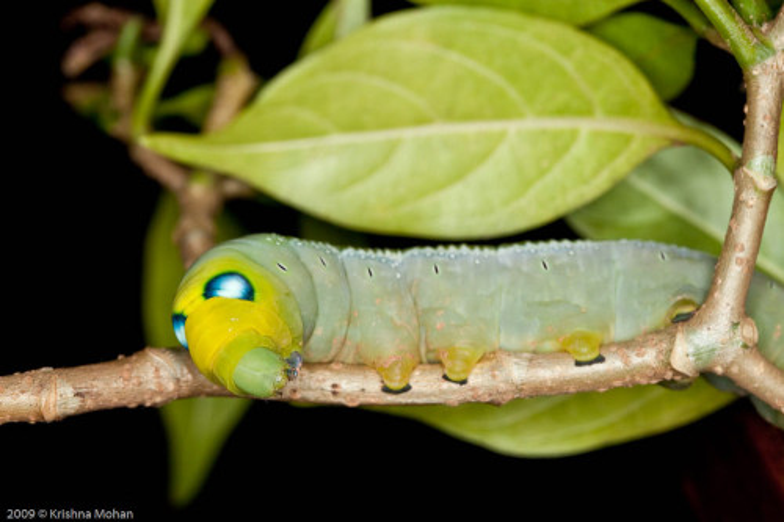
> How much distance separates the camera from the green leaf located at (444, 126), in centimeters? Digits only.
16.6
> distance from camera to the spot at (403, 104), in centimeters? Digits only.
16.7
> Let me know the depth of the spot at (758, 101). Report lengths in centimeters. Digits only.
13.5
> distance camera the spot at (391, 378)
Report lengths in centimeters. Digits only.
14.5
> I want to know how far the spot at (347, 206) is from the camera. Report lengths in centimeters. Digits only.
16.8
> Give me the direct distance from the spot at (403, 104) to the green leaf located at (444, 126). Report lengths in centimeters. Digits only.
0.6
